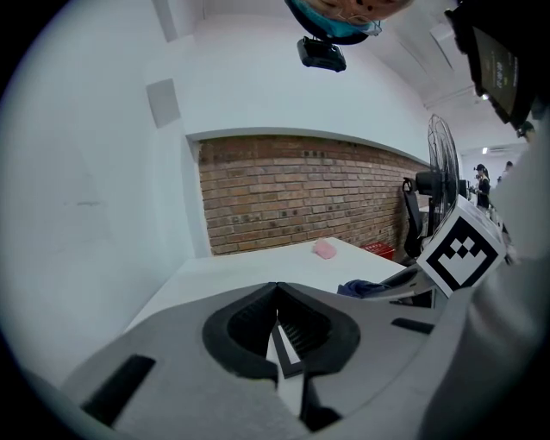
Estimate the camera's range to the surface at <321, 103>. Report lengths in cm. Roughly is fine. 69 cm
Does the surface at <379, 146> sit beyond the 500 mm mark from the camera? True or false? true
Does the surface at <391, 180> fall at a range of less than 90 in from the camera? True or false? true
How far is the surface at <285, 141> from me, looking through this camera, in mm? 826 mm
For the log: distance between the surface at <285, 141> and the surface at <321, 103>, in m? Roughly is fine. 0.38 m
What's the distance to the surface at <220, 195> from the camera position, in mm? 773 mm
